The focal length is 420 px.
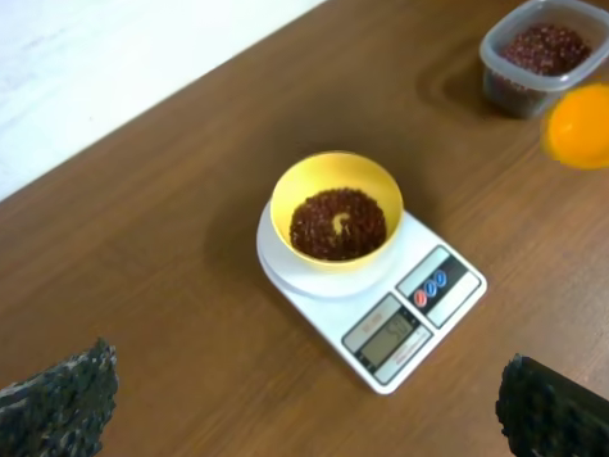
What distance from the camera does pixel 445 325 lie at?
383mm

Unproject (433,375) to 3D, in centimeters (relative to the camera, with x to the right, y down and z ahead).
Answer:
(11.8, 13.4, 37.6)

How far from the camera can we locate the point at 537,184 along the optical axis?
467mm

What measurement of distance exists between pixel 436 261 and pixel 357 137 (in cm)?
20.0

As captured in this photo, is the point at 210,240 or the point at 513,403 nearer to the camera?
the point at 513,403

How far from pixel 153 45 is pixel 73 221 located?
243 millimetres

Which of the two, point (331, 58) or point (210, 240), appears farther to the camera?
point (331, 58)

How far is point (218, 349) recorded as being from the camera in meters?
0.407

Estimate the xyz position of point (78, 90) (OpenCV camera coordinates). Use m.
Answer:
(-0.274, -0.167, 0.509)

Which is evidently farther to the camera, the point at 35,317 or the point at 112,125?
the point at 112,125

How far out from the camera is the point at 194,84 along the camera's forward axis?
60.8cm

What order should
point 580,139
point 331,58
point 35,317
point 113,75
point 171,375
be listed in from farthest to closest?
point 331,58 → point 113,75 → point 35,317 → point 171,375 → point 580,139

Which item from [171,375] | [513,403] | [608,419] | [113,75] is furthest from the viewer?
[113,75]

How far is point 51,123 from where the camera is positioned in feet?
1.684

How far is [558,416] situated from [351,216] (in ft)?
1.119

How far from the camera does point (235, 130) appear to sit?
1.816 feet

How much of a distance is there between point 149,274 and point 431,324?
29.8 centimetres

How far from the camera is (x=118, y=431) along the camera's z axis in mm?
377

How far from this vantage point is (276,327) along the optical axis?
0.412 metres

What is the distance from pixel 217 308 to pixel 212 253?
0.213 ft

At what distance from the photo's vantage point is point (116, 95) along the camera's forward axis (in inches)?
21.44

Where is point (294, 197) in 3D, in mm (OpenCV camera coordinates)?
(-10, -31, 416)

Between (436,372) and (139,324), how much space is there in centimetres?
29.6
